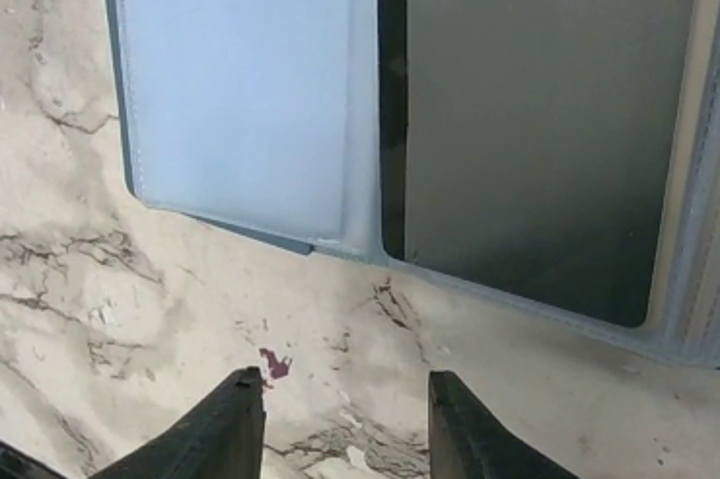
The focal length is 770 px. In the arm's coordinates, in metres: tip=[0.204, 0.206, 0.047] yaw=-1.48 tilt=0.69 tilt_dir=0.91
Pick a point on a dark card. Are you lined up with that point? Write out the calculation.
Dark card: at (551, 49)
Spot straight below the gripper: (427, 318)
Offset right in the picture ≈ 0.033 m
Offset up in the picture ≈ 0.063 m
Picture right, in the arm's axes = (cos(yaw), sin(yaw)) = (cos(-1.48), sin(-1.48)) = (0.091, -0.996)
Picture up, in the arm's axes = (-sin(yaw), cos(yaw)) = (0.996, 0.091)
Move = offset right * picture right + offset up * picture up = 0.033 * (0.091, -0.996) + 0.063 * (0.996, 0.091) = (0.066, -0.027) m
New position = tip + move = (0.204, 0.206) + (0.066, -0.027) = (0.270, 0.179) m
Distance to move = sqrt(0.066^2 + (-0.027)^2) = 0.071 m
Lined up (within 0.02 m)? 0.071 >= 0.02, so no
